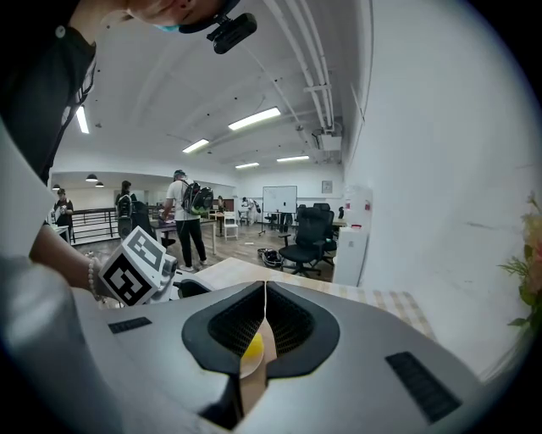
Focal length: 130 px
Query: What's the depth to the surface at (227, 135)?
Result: 3.66 metres
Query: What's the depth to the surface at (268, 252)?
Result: 2.45 metres
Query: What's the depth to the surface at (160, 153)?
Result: 3.43 metres
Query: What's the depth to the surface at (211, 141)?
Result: 3.99 metres
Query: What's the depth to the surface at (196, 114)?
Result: 2.61 metres
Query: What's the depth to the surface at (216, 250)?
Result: 2.84 metres
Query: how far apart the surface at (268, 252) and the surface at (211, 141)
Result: 4.32 metres
